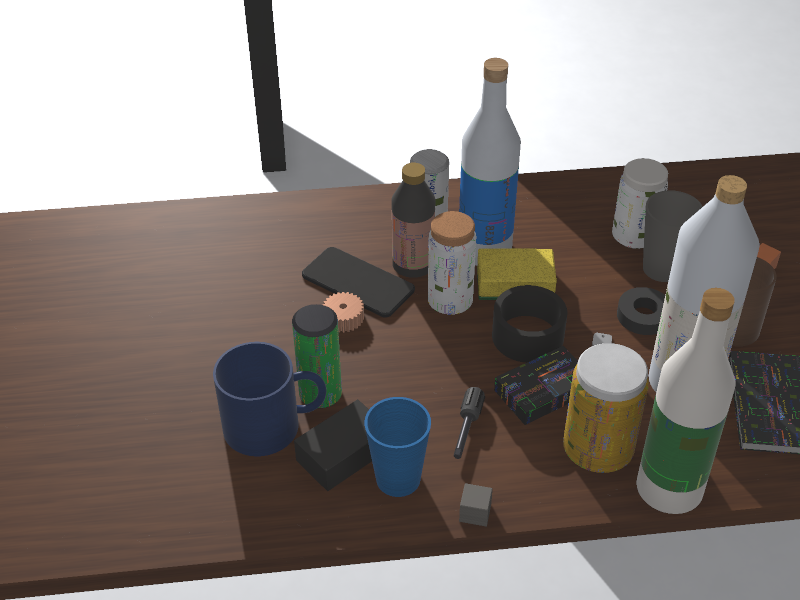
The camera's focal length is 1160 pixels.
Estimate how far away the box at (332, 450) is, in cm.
132.1
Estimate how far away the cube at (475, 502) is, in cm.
131.7
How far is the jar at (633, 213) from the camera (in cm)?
161.1
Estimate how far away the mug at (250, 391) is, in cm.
139.2
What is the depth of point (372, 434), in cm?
130.2
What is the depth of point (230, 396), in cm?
130.4
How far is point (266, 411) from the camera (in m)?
1.32
